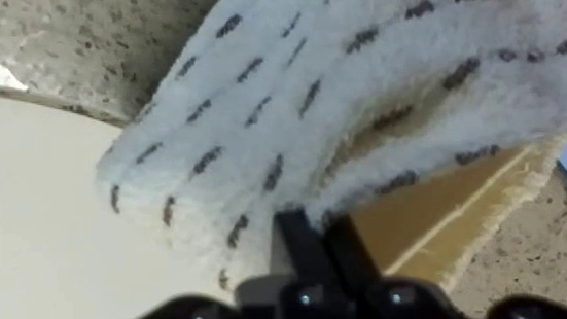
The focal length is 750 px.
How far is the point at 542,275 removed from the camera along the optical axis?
1.176ft

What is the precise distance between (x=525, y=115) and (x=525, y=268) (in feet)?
0.694

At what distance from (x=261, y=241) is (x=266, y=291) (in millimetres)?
41

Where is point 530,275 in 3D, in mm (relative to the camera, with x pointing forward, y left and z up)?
(357, -109, -52)

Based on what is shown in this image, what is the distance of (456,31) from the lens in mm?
166

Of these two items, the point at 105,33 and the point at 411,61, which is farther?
the point at 105,33

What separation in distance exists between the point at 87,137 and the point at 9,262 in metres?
0.071

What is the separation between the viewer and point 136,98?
298 mm

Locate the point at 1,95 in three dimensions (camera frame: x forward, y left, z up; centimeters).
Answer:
(28.7, 11.1, 2.6)

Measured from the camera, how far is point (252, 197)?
0.580 ft

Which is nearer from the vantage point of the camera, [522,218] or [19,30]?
[19,30]

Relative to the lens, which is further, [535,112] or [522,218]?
[522,218]

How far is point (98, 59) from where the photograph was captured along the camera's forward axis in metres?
0.289

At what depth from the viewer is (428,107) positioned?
0.165 metres

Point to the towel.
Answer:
(331, 25)

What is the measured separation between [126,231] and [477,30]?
0.195 meters

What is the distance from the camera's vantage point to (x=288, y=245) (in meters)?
0.150

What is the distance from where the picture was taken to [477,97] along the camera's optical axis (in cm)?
16.2
